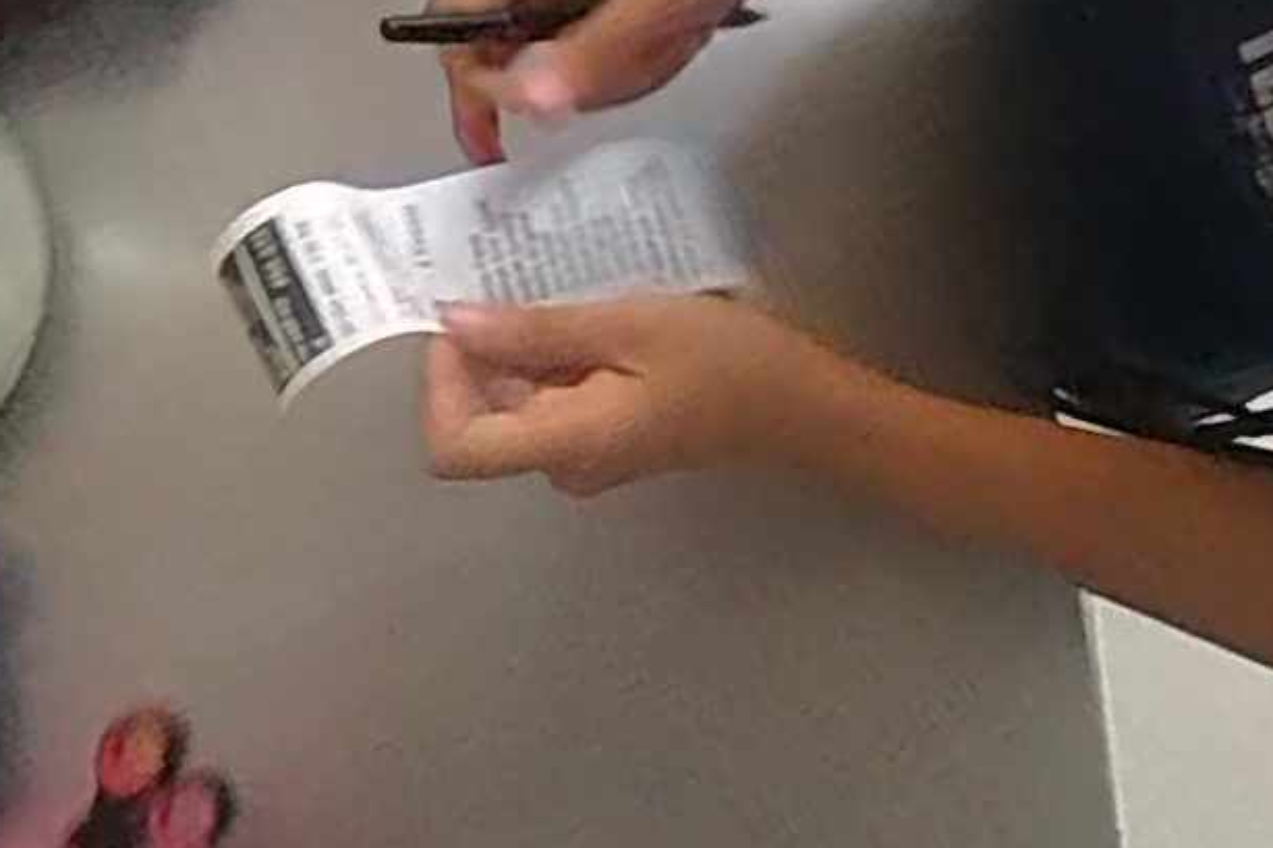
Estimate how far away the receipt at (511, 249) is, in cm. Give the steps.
Edge pixels: (234, 312), (713, 189)
Real size ~ 15.1 cm
Size in the image = sqrt((713 - 234)**2 + (312 - 189)**2) = 495 px
Focal length ~ 1330 px
Distance from the camera = focal length * real size / size in the image = 1330 * 15.1 / 495 = 40.6 cm
